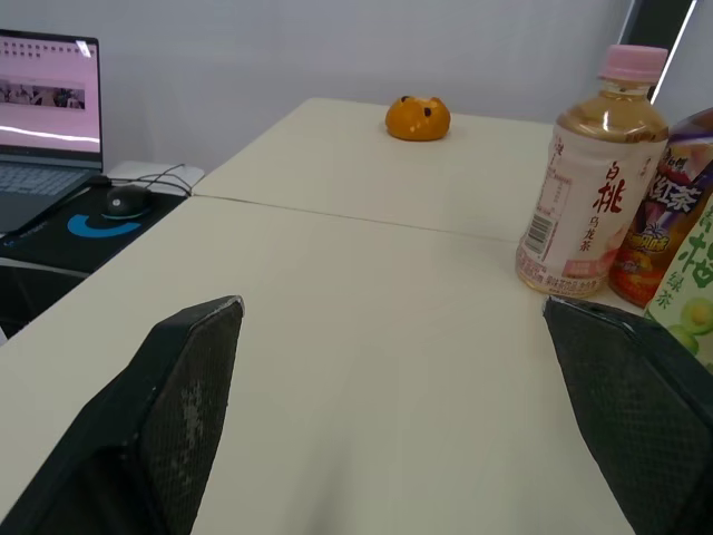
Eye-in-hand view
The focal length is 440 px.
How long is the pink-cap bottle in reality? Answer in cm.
15.2 cm.
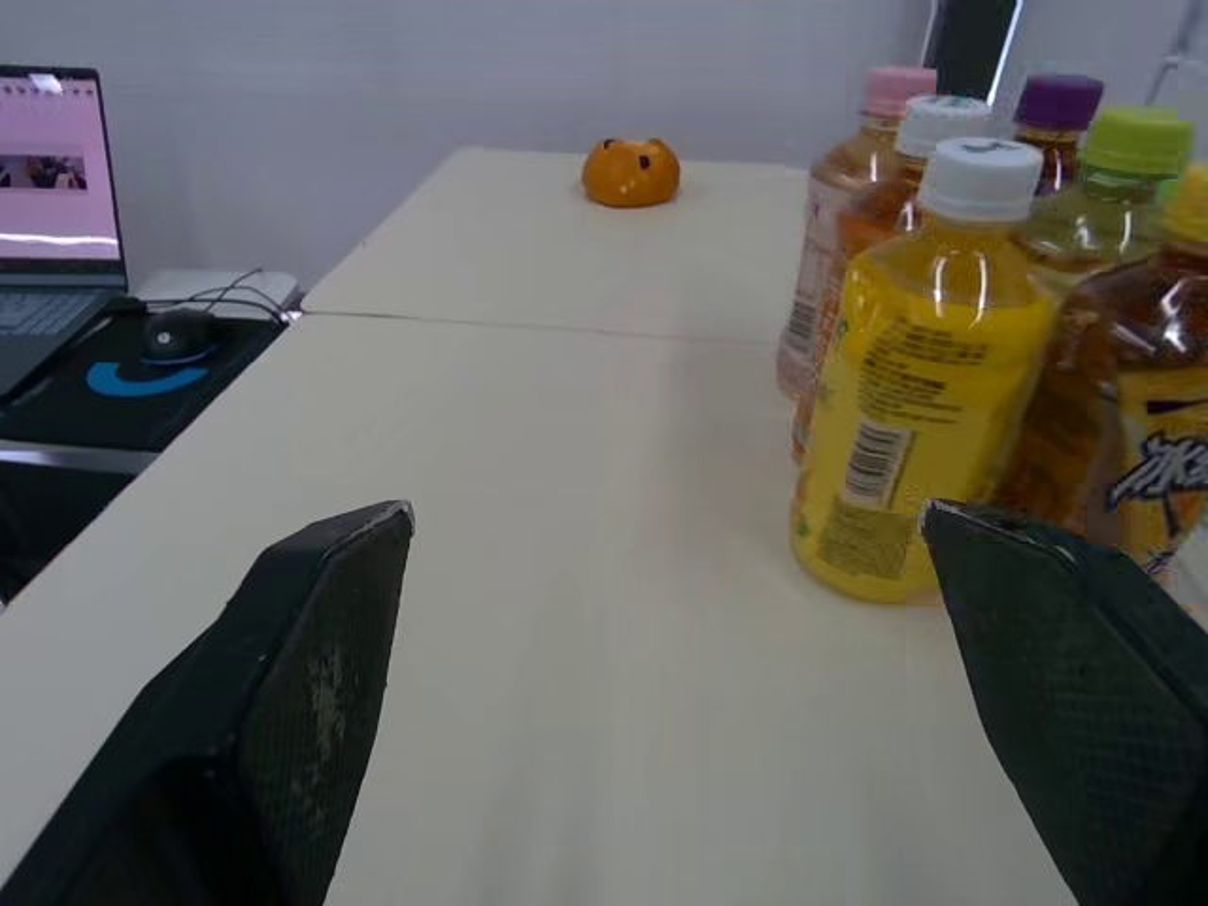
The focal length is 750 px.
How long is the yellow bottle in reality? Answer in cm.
15.4 cm.
